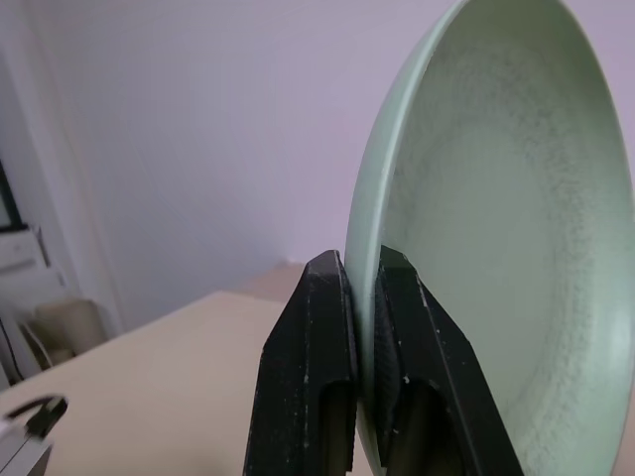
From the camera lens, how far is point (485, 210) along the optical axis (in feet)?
0.462

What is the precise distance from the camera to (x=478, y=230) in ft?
0.456

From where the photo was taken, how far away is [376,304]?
71 millimetres

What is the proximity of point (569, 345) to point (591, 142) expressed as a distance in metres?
0.091

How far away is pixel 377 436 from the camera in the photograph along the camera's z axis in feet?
0.223

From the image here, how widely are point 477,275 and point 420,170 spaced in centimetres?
5.1

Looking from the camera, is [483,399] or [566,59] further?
[566,59]

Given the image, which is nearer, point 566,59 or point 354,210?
point 354,210

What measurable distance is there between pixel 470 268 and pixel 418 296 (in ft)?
0.260

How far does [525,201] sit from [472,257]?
4.3 cm

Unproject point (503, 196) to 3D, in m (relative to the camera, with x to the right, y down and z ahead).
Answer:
(0.073, -0.016, 0.149)

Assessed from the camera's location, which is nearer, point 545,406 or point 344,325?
point 344,325

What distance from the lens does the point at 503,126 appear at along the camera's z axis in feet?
0.466

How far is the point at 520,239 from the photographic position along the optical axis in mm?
160

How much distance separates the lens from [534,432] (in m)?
0.159

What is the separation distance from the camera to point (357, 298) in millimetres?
73

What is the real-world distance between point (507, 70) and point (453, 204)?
0.052 m

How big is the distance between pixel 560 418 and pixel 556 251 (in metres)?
0.072

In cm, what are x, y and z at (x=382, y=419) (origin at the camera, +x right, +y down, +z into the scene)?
(1.2, 3.1, 6.5)

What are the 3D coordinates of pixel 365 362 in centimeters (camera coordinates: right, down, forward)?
(1.0, 2.2, 7.0)

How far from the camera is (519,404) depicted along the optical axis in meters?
0.163
